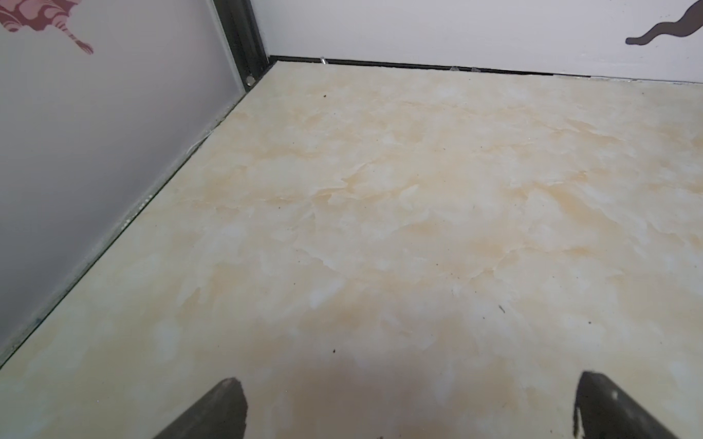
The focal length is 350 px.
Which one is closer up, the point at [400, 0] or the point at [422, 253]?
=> point at [422, 253]
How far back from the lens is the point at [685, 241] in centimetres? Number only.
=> 19.6
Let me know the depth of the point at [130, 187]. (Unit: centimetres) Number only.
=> 33.5
